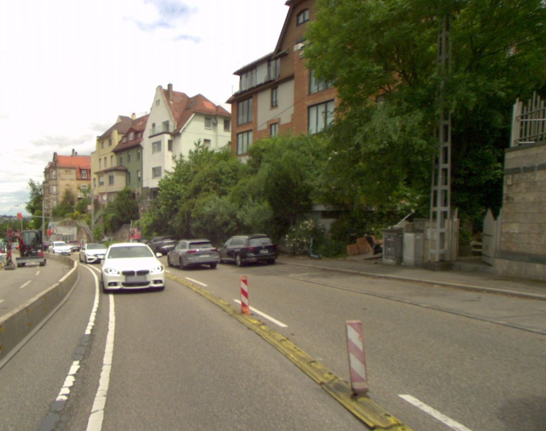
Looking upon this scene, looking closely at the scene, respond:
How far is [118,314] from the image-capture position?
337 inches

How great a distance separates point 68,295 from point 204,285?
4.89 m

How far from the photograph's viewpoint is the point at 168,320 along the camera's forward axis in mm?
7901

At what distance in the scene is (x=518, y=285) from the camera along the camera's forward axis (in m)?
11.8

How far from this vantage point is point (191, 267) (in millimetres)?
17986

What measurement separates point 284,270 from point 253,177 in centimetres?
1332

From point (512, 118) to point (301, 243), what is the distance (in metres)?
10.5

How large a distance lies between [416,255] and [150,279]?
896cm

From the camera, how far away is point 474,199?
16.0m

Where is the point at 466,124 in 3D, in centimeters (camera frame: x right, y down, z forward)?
(546, -268, 1469)

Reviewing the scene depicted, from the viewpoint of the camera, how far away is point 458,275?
13.9m

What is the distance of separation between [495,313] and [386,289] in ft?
11.5

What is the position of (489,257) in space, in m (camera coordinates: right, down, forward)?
(5.88, 1.27, 13.94)

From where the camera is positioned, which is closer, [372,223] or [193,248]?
[193,248]

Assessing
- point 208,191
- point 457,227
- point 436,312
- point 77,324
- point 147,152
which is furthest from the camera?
point 147,152

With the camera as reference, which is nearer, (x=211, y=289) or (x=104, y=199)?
(x=211, y=289)

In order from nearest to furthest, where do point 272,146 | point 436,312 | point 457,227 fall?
point 436,312 < point 457,227 < point 272,146

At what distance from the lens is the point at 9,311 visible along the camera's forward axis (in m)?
8.62

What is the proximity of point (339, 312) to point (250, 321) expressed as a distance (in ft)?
7.23

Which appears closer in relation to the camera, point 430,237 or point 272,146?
point 430,237

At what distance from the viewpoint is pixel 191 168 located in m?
36.5

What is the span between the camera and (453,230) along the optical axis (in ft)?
47.5

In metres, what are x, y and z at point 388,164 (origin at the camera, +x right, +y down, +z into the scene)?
(3.31, -1.53, 14.41)
